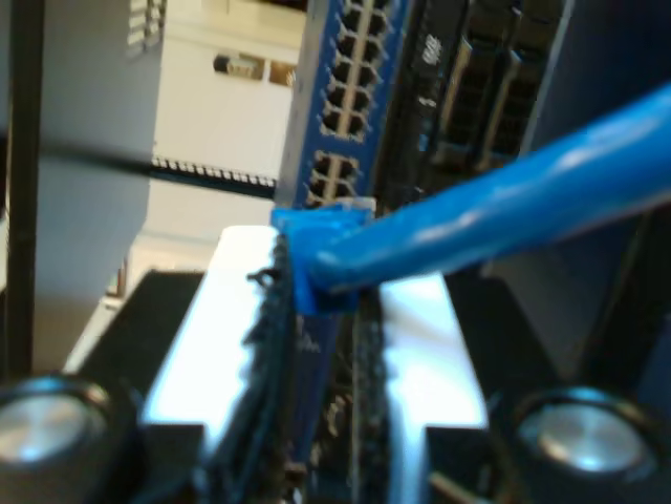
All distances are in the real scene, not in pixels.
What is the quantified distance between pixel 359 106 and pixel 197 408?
1.078 feet

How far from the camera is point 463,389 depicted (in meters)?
0.068

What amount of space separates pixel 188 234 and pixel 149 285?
2879 mm

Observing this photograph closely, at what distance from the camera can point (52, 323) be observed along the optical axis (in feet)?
1.499

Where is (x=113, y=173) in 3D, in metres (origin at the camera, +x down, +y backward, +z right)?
(-0.072, -0.607, -0.217)

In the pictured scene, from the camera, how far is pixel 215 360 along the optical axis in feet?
0.238

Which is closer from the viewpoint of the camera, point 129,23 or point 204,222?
point 129,23

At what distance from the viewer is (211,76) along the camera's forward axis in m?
2.584

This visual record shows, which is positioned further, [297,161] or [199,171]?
[199,171]

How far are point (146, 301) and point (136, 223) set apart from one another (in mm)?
745

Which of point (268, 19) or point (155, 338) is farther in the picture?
point (268, 19)

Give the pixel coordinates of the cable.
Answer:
(493,215)

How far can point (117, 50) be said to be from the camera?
0.536 m

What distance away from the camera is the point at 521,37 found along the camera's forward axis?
36.0cm

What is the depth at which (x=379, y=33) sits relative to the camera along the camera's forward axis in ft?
1.193

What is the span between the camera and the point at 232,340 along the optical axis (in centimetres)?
7.6

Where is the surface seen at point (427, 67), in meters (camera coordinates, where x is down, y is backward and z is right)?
(-0.104, -0.365, 0.048)
